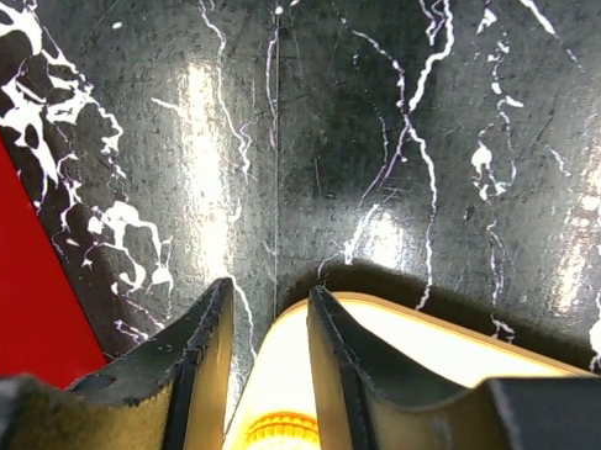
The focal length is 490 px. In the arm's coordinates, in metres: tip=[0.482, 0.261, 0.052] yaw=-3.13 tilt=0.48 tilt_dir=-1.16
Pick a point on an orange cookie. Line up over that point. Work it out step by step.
Orange cookie: pixel (279, 441)
Where the gripper would land: (287, 239)
Gap right in the image: about -0.002 m
Gap up in the image: about -0.098 m
Image right, in the arm's axes = (cos(yaw), sin(yaw)) = (cos(-3.13), sin(-3.13)) = (-1.000, -0.012)
Image up, in the arm's axes = (-sin(yaw), cos(yaw)) = (0.012, -1.000)
Move = gap right * image right + gap up * image up = -0.002 * (-1.000, -0.012) + (-0.098) * (0.012, -1.000) = (0.001, 0.098) m
Goal = tip + move = (0.482, 0.261) + (0.001, 0.098) = (0.483, 0.359) m
Length of the move = sqrt(0.001^2 + 0.098^2) = 0.098 m
Lined up already (within 0.02 m)? 0.098 >= 0.02, so no
